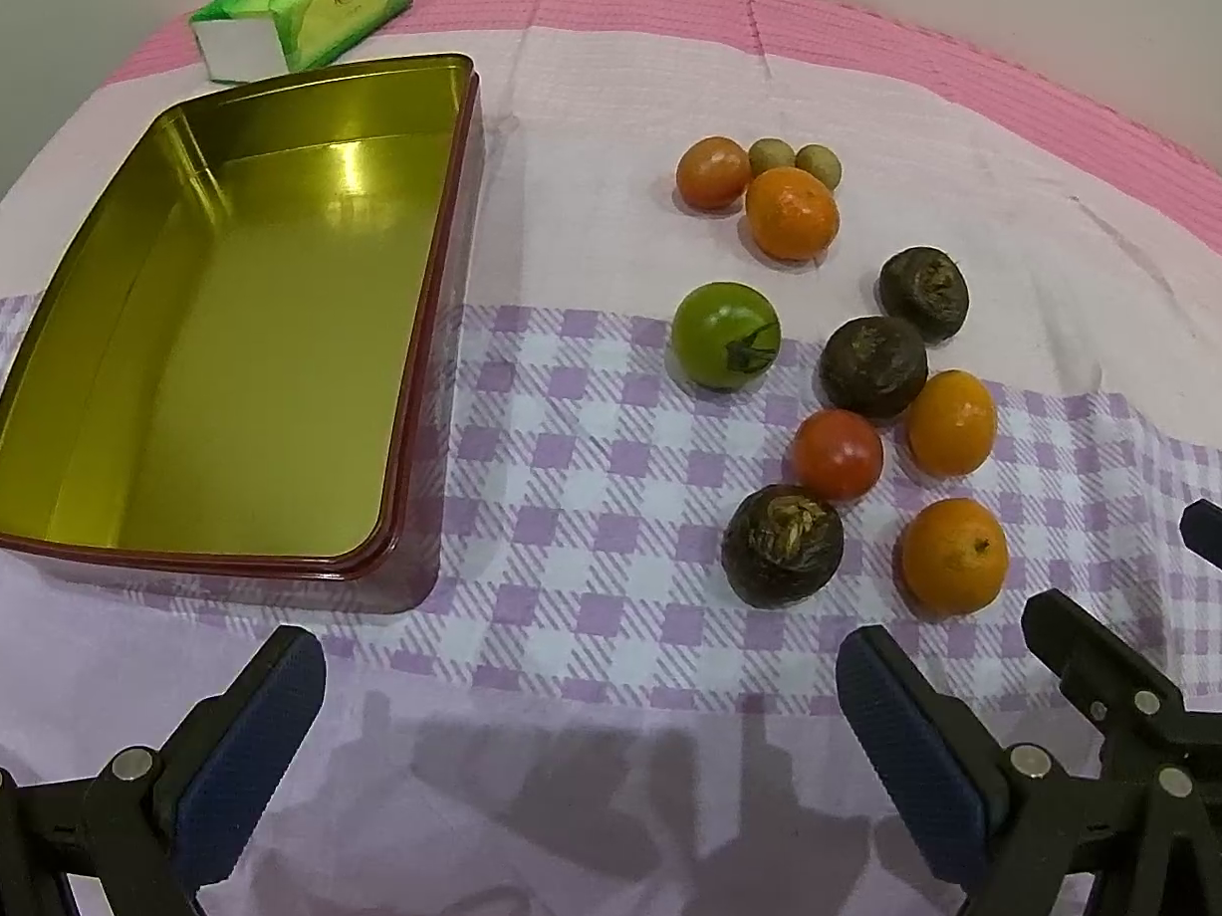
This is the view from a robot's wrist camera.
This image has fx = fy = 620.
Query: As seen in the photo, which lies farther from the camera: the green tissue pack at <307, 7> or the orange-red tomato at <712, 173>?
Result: the green tissue pack
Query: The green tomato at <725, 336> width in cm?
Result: about 3.8 cm
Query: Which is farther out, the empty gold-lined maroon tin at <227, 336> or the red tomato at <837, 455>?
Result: the empty gold-lined maroon tin
